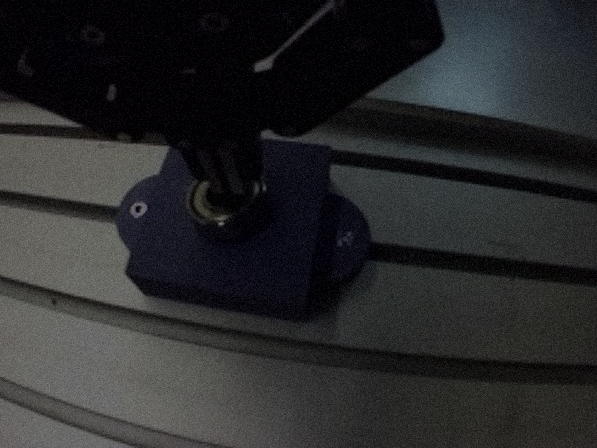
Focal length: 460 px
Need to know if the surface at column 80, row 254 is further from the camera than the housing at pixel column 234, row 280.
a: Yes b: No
a
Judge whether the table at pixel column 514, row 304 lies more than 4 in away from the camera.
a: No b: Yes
b
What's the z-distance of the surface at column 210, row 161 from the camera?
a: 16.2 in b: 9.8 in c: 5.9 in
c
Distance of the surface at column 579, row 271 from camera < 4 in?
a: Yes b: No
b
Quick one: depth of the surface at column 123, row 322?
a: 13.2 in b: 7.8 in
b
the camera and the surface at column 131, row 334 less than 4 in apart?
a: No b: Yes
a
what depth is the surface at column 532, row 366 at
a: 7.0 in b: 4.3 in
a
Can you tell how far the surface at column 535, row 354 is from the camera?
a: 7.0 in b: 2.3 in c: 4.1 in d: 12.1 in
a
